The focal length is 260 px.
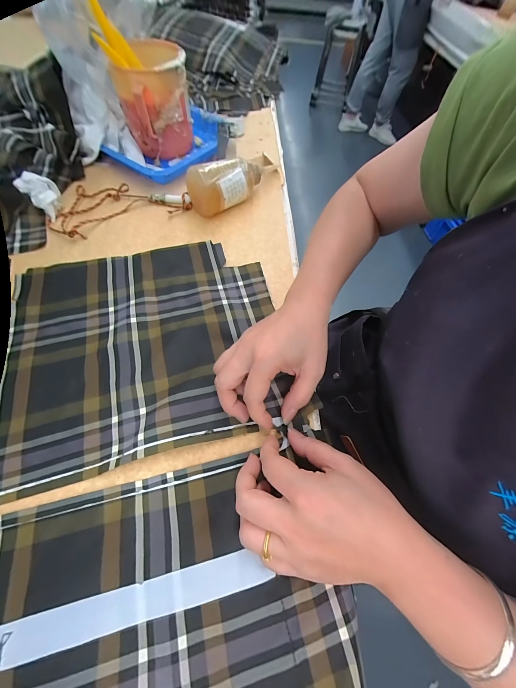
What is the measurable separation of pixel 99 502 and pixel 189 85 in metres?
0.80

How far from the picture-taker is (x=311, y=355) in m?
0.24

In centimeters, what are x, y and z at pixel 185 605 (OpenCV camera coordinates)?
(-5.3, 19.0, 19.0)

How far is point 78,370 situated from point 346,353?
1.057 feet

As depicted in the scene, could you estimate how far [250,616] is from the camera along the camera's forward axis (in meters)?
0.19

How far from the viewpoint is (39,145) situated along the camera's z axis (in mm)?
444

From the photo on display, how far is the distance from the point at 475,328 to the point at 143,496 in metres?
0.29

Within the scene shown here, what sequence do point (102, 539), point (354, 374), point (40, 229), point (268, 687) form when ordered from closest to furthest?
1. point (268, 687)
2. point (102, 539)
3. point (354, 374)
4. point (40, 229)

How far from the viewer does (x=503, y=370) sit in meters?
0.17

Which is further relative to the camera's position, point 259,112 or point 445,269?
point 259,112

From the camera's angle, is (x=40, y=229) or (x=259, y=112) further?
(x=259, y=112)

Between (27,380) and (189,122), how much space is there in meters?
0.52

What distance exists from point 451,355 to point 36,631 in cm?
35.5

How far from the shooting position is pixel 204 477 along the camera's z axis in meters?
0.24

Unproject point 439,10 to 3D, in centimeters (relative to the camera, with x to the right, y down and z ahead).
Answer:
(93.4, -171.5, 135.1)

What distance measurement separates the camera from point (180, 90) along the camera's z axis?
1.379 ft

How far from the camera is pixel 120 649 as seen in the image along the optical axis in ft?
0.60

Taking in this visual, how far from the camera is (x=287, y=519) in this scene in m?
0.18

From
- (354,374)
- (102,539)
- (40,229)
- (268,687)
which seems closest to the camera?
(268,687)

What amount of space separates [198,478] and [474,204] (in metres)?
0.31

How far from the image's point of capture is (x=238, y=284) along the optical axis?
0.35 metres

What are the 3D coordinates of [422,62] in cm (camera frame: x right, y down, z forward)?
(112.8, -192.8, 179.3)
